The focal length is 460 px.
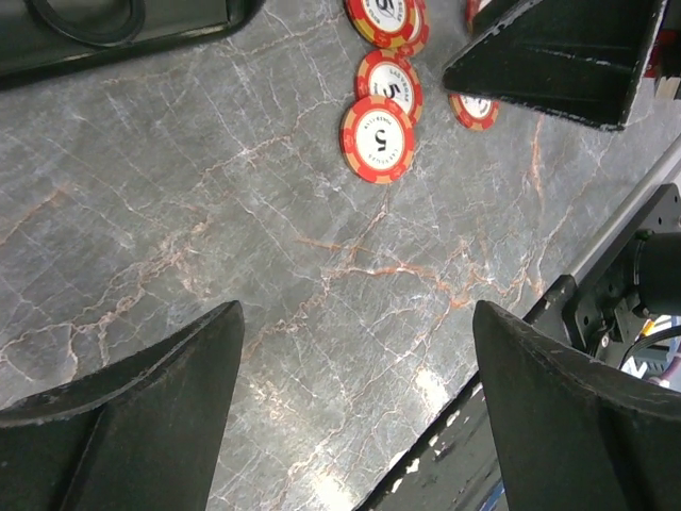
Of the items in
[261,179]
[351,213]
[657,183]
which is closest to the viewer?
[261,179]

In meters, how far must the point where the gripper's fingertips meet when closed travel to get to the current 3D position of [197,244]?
0.066

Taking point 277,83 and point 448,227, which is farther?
point 448,227

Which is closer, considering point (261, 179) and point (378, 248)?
point (261, 179)

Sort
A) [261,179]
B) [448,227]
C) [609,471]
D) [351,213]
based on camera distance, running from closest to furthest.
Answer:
[609,471] < [261,179] < [351,213] < [448,227]

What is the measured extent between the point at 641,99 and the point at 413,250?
0.950 feet

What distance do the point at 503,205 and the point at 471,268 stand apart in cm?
4.6

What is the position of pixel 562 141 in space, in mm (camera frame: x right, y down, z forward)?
(150, -77, 303)

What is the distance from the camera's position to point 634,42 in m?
0.159

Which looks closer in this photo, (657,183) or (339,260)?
(339,260)

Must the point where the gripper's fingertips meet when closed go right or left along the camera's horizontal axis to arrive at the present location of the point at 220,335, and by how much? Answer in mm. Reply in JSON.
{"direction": "left", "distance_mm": 38}

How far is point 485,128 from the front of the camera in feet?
0.840

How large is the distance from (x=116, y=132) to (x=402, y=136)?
4.79 inches

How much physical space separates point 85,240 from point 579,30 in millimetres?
189

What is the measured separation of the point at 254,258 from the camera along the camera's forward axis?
7.17 inches

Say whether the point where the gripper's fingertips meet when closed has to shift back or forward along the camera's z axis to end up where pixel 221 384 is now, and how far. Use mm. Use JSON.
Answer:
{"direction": "back", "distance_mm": 23}

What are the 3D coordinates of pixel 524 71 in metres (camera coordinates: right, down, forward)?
(0.076, -0.076, 0.185)

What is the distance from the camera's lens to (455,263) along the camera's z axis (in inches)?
9.59

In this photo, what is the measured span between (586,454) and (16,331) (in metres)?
0.153

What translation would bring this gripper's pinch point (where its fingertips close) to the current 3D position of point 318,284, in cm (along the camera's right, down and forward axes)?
(-1.5, -0.7, 4.8)

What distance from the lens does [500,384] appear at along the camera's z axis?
117 mm

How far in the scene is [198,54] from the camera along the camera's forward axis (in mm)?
172

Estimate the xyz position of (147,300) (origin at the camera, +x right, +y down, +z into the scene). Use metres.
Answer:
(-0.066, 0.015, 0.161)

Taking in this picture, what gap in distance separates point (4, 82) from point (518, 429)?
0.161 m

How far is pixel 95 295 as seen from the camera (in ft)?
0.499

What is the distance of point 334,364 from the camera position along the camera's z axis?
20.1 cm

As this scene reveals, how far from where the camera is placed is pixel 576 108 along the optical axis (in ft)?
0.591
